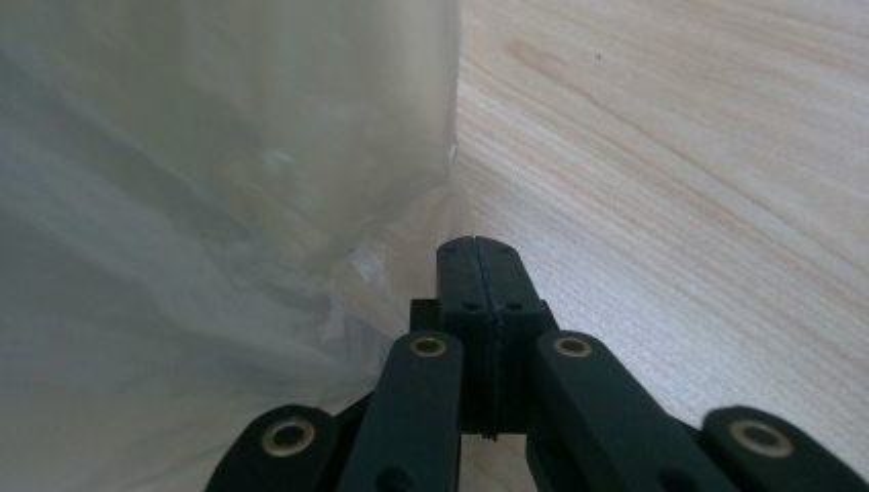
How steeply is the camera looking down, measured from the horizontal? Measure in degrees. 71
